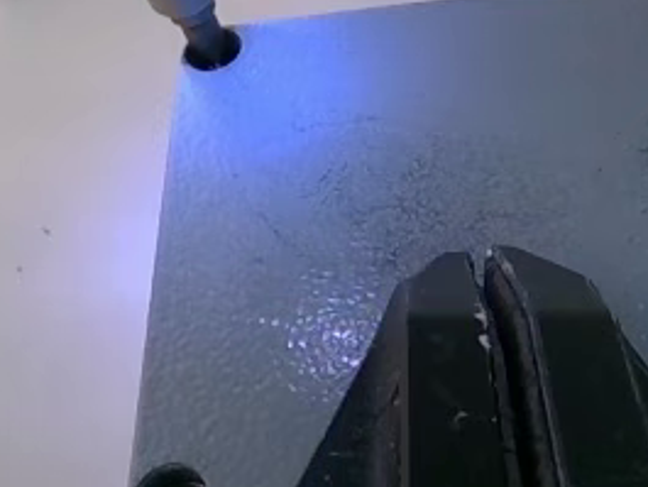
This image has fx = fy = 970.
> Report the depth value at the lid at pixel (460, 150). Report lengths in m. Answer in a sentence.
In this image, the depth of the lid at pixel (460, 150) is roughly 0.119m.
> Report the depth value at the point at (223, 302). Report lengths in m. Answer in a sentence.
In this image, the depth of the point at (223, 302) is roughly 0.112m.
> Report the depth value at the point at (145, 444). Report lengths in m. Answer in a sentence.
In this image, the depth of the point at (145, 444) is roughly 0.104m.
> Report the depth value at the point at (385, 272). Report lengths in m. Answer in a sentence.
In this image, the depth of the point at (385, 272) is roughly 0.111m.
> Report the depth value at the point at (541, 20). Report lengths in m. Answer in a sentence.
In this image, the depth of the point at (541, 20) is roughly 0.129m.
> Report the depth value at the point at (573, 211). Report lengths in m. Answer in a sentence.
In this image, the depth of the point at (573, 211) is roughly 0.111m.
